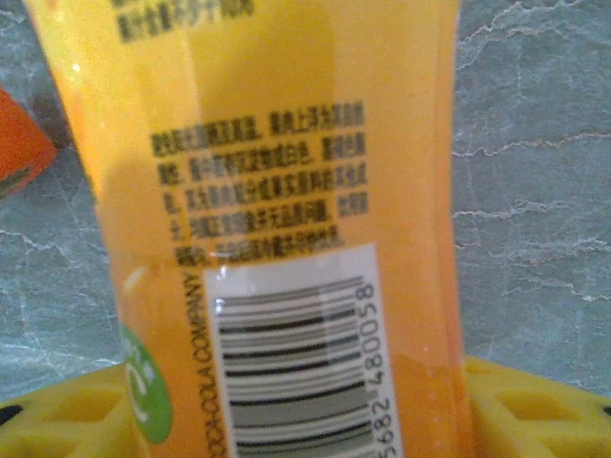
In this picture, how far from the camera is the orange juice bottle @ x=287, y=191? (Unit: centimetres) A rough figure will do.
About 5 centimetres from the camera.

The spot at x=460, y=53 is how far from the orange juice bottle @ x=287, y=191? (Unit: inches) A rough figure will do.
It's about 3 inches.

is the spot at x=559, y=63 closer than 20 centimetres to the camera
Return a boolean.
True

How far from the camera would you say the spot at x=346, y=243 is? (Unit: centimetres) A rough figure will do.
That's 5 centimetres.

